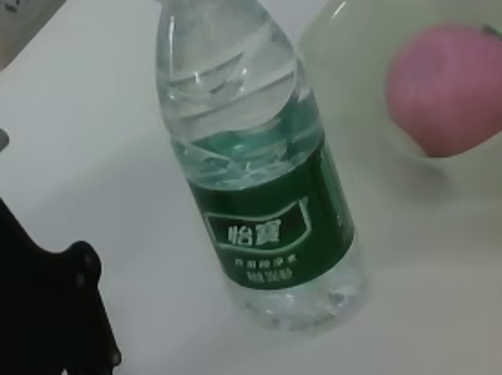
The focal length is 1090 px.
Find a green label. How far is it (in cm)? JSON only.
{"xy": [276, 229], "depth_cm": 43.1}
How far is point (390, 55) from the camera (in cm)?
57.5
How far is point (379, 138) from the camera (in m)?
0.48
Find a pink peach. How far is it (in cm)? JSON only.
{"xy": [459, 91], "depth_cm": 49.0}
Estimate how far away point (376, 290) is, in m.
0.47
